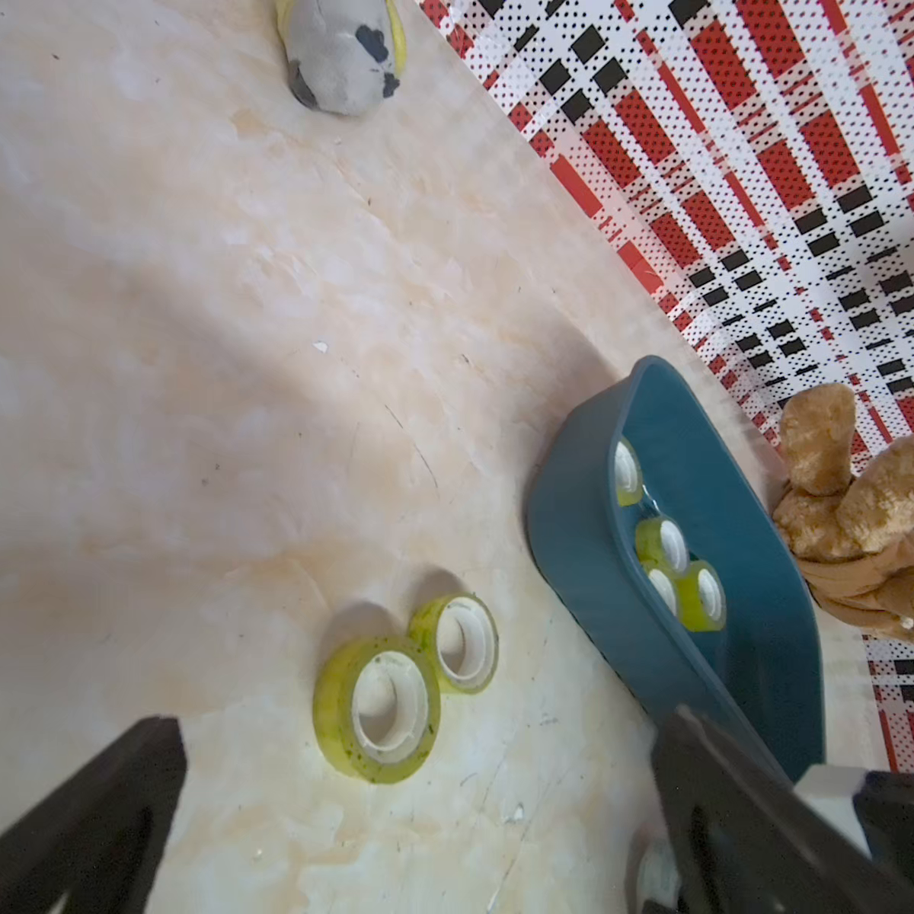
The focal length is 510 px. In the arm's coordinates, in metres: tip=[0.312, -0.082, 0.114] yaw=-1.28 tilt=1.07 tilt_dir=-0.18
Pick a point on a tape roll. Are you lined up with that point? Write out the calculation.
Tape roll: pixel (375, 696)
Going straight down, the gripper lands at: (213, 727)
Gap right in the picture ≈ 0.063 m
Gap up in the picture ≈ 0.009 m
Picture right, in the arm's axes = (cos(yaw), sin(yaw)) = (cos(-1.28), sin(-1.28)) = (0.287, -0.958)
Picture up, in the arm's axes = (-sin(yaw), cos(yaw)) = (0.958, 0.287)
Move = gap right × picture right + gap up × picture up = 0.063 × (0.287, -0.958) + 0.009 × (0.958, 0.287) = (0.027, -0.058) m
Goal = tip + move = (0.312, -0.082) + (0.027, -0.058) = (0.339, -0.140) m
Distance to move = √(0.027² + (-0.058)²) = 0.064 m
Lined up (within 0.02 m)? 0.064 ≥ 0.02, so no
